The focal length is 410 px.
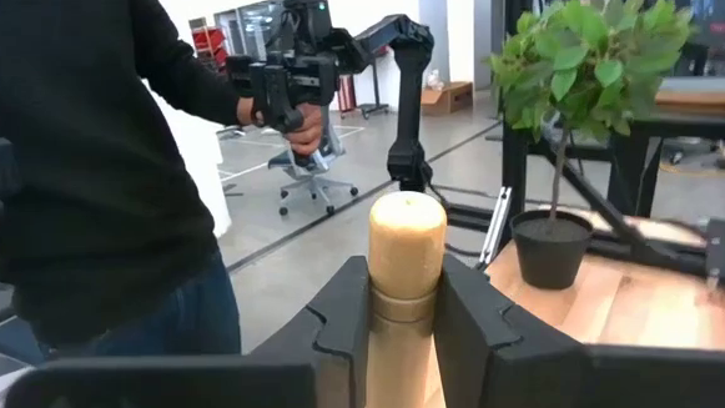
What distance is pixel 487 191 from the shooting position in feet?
10.471

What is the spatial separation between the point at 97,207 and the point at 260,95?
0.276m

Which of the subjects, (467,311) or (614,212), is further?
(614,212)

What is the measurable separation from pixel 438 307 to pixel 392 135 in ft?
16.726

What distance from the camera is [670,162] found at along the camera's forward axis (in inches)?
127.62

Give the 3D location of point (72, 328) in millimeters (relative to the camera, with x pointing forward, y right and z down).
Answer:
(582, -426, 184)

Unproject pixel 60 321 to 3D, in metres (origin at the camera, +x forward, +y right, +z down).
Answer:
(0.574, -0.439, 0.170)

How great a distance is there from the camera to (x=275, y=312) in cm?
202.2

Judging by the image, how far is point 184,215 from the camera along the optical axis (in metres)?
0.687

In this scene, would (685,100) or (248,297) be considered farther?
(248,297)

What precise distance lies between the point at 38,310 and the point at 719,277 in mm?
998

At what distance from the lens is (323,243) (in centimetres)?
266.0

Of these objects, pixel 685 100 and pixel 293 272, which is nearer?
pixel 685 100

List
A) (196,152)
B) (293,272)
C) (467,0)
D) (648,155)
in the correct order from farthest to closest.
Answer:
1. (467,0)
2. (196,152)
3. (293,272)
4. (648,155)

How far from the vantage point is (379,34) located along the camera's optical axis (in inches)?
28.63

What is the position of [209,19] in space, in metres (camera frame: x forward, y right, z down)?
(4.811, -1.854, -2.227)

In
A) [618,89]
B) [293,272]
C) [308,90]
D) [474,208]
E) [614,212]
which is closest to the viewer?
[618,89]

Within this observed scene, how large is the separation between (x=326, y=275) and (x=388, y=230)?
2.276 meters

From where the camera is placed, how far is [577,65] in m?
0.442

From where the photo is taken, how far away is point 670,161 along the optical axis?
127.97 inches

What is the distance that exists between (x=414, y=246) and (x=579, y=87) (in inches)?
18.39

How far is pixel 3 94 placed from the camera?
0.444 m

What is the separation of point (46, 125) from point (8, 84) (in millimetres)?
56
